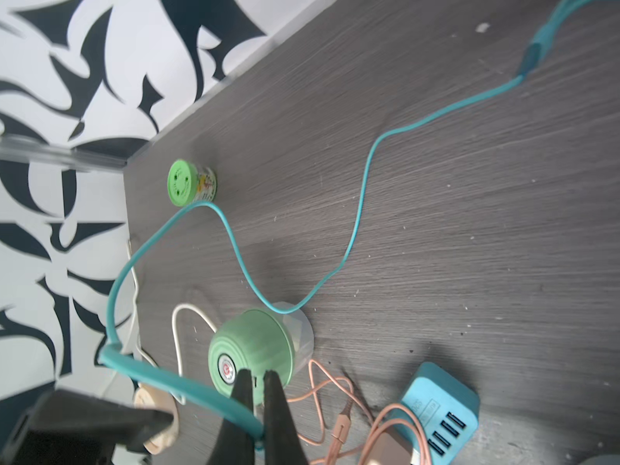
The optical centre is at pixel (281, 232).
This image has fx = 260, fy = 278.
Q: Output the position of the mint green grinder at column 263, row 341 relative to the camera: x, y, z in millimetres, axes x right, y down, z forward.
A: [-8, 99, 257]
Q: Give three numbers, x, y, z, in millimetres: the position of the blue power strip relative to the camera, with axes x right, y down, z forward.
A: [142, 130, 214]
Q: Could you estimate the x, y, z coordinates of the small green-lidded jar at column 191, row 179 relative to the camera? I'd like them in millimetres, and the axes are x right, y down, z forward.
A: [-121, -76, 392]
